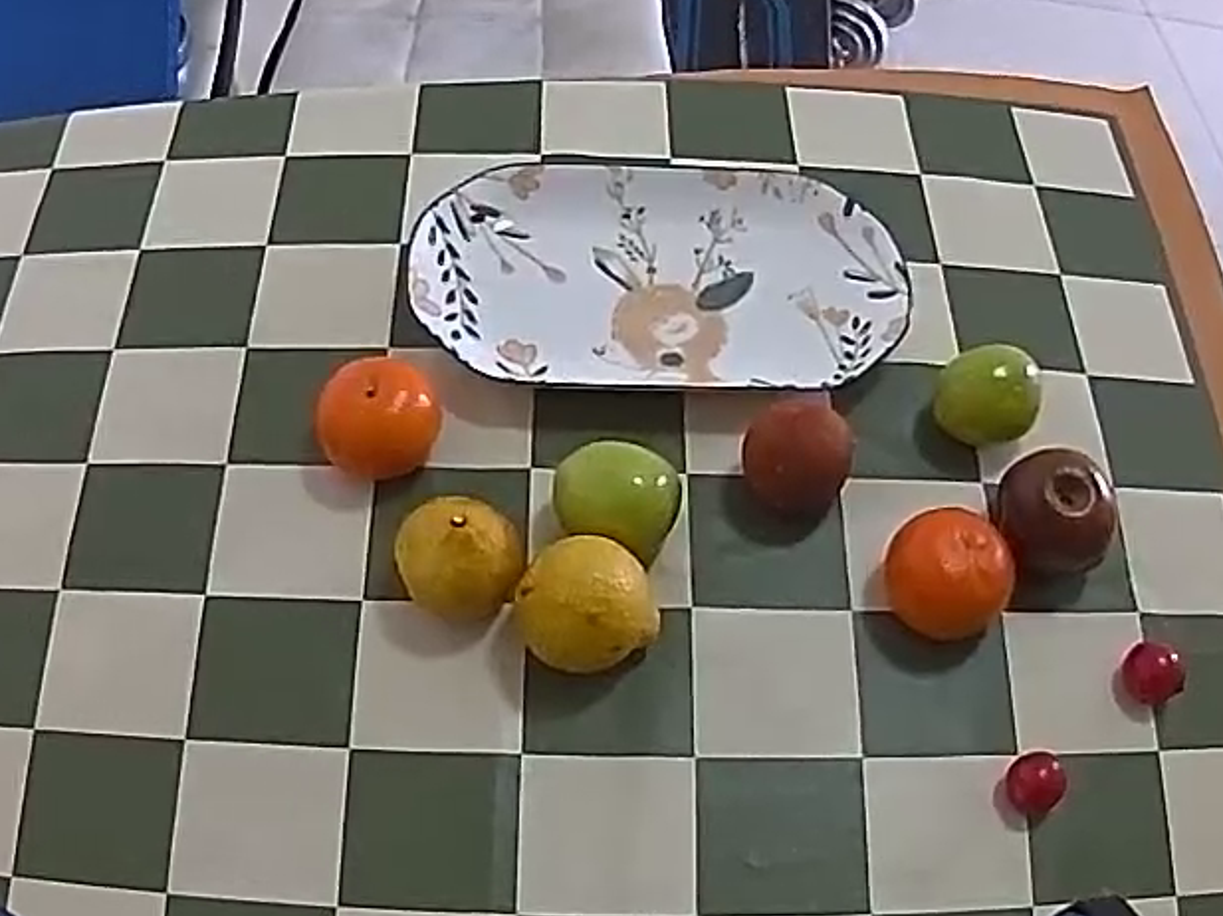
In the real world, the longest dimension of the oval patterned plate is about 275 mm.
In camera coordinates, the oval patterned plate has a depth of 659 mm.
